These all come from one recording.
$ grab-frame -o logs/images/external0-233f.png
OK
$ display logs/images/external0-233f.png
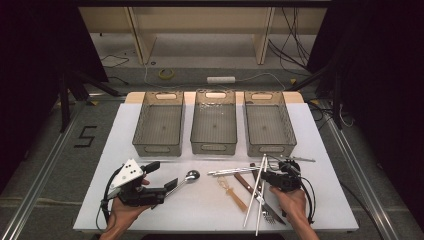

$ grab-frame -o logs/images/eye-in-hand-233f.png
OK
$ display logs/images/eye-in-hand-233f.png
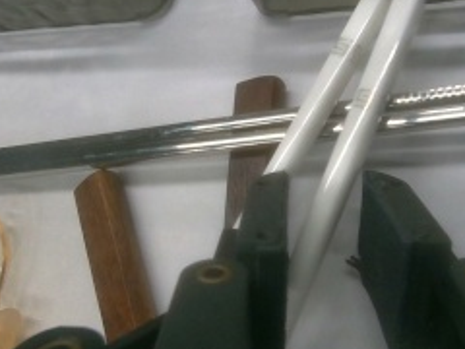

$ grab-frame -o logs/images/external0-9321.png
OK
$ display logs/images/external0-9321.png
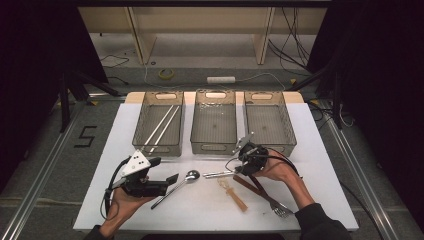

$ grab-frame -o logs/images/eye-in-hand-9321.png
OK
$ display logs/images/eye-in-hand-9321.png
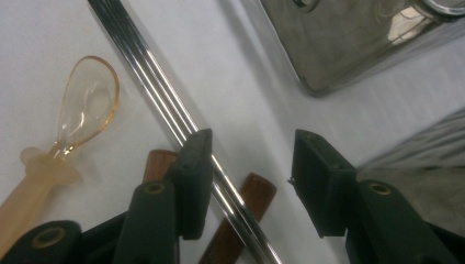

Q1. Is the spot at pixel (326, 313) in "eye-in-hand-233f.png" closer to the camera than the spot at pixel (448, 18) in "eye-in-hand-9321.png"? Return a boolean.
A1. false

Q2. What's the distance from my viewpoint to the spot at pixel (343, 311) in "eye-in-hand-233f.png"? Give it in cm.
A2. 10.8 centimetres

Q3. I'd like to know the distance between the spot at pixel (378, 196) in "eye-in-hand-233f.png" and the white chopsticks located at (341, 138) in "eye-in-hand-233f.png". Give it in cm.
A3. 1.5 centimetres

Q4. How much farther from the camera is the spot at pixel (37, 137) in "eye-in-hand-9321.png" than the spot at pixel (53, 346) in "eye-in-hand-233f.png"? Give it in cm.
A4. 5.6 centimetres

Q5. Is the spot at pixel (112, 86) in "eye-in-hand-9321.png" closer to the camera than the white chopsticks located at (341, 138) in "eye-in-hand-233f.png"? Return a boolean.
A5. false

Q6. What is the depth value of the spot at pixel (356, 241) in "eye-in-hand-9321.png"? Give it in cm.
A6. 6.4 centimetres

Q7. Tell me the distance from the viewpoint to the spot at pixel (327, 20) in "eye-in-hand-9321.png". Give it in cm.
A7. 9.5 centimetres

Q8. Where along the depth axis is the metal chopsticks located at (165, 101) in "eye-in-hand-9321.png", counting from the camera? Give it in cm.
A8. 12.6 centimetres

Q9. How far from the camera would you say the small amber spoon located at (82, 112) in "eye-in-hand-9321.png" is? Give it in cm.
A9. 12.0 centimetres

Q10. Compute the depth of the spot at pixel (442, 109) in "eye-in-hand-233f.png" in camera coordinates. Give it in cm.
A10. 10.0 centimetres

